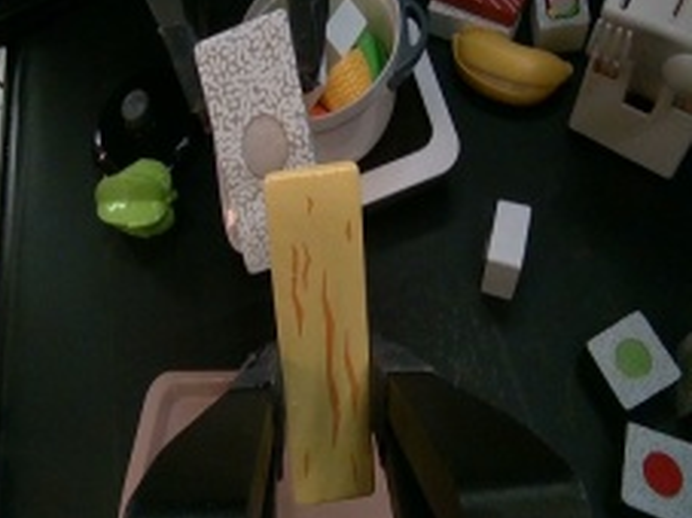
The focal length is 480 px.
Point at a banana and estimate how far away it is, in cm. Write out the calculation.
Pixel: (519, 62)
Edge pixels: (452, 48), (557, 90)
Size in pixels = sqrt((557 - 452)**2 + (90 - 48)**2) = 113 px
Real size ~ 7.3 cm
Depth = focal length * real size / size in pixels = 480 * 7.3 / 113 = 31.0 cm
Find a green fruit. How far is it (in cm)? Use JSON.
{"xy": [132, 202], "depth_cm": 35.2}
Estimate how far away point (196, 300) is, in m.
0.348
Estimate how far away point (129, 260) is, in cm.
37.4
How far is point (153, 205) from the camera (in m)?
0.350
